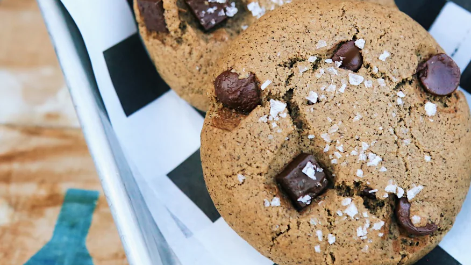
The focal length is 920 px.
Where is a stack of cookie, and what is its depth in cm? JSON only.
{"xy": [279, 18], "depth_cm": 27.5}
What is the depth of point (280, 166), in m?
0.267
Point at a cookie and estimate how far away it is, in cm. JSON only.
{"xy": [337, 140], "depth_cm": 26.6}
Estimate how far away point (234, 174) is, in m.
0.267
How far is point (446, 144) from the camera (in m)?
0.277
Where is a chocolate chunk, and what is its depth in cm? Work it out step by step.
Pixel: (302, 180)
Opposite edges: (297, 208), (309, 154)
Apparent span = √((309 - 297)² + (208 - 154)²) = 55 px
Real span ≈ 1.6 cm
Distance = focal length × real span / apparent span = 920 × 1.6 / 55 = 26.8 cm
